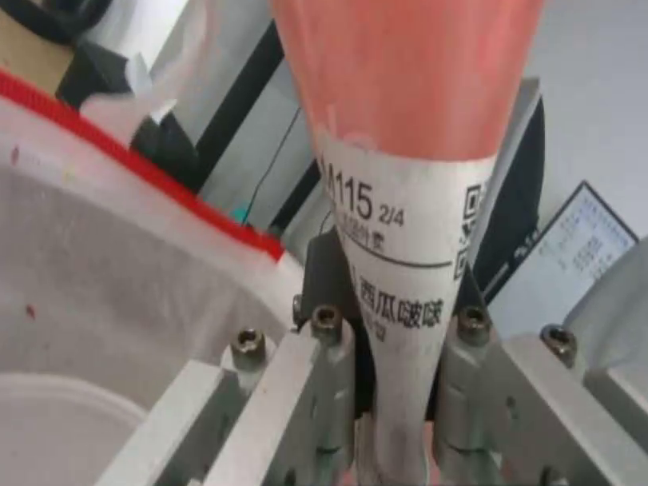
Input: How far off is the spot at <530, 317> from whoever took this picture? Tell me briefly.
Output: Maybe 208.7 cm.
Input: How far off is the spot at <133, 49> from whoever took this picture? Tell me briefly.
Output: Maybe 79.8 cm.
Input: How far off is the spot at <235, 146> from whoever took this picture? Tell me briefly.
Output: Maybe 100.5 cm.
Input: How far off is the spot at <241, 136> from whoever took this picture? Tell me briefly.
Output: Maybe 99.5 cm.
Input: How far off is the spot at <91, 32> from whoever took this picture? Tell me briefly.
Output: Maybe 80.9 cm.
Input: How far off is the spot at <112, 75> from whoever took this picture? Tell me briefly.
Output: Maybe 65.0 cm.
